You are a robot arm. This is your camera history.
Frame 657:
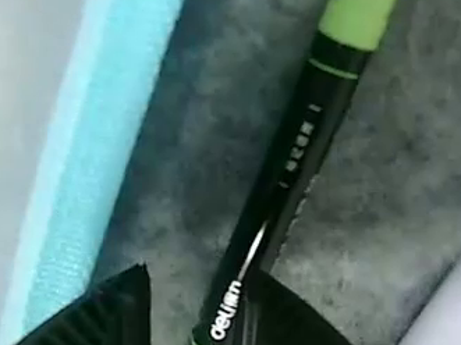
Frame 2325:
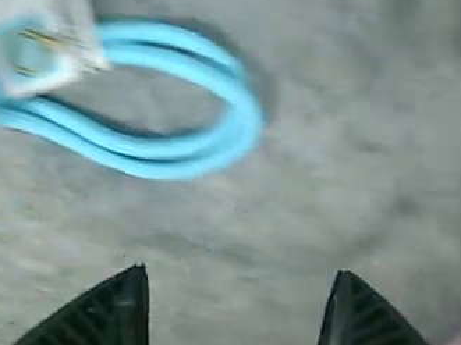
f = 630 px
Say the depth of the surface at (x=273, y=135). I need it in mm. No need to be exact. Estimated at 190 millimetres.
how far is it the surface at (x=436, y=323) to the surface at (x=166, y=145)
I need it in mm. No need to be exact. It's about 113 millimetres.
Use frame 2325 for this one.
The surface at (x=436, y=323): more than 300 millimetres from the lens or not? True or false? false
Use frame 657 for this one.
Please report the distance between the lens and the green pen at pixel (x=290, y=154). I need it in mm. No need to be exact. Maybe 116 millimetres.
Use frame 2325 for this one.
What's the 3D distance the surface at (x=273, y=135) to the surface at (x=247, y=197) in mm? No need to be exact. Around 22 millimetres, point to point.
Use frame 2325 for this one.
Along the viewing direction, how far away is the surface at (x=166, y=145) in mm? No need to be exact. The camera is 191 millimetres from the surface at (x=166, y=145).
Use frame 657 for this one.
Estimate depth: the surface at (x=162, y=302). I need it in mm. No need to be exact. Its depth is about 137 millimetres.
